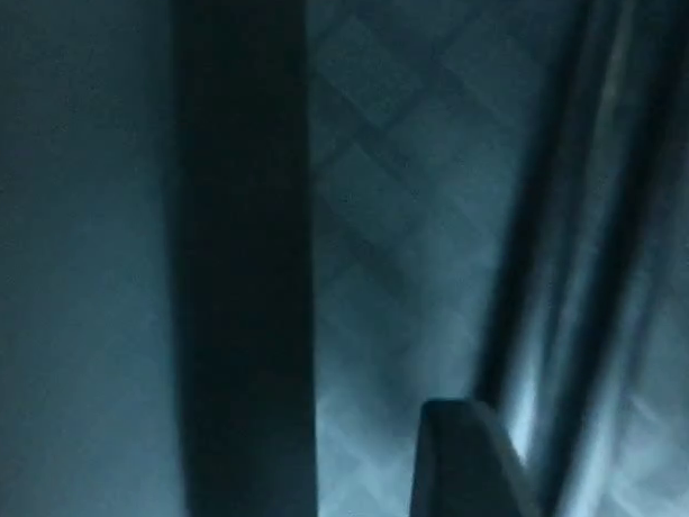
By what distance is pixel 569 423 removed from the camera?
0.434 ft

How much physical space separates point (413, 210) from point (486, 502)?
0.136 ft

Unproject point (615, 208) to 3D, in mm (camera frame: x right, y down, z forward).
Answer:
(32, -6, 125)

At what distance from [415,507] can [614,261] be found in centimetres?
3.8

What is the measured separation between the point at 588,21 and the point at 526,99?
1.1 cm

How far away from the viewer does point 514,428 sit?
0.430 ft

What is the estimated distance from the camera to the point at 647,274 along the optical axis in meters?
0.127

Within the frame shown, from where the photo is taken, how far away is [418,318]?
0.129 m

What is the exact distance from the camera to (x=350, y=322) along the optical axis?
12.9cm

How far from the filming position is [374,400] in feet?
0.432

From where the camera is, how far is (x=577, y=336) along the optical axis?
130mm

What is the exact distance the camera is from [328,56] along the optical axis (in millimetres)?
119

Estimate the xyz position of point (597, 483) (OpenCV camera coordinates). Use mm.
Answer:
(31, 28, 133)

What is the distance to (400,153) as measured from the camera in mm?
123

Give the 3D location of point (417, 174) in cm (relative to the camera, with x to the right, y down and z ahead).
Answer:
(0.9, -1.0, 12.4)

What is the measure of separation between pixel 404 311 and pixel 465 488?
0.035 meters

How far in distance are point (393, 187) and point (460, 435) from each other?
0.108 feet

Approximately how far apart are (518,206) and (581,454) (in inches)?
1.29
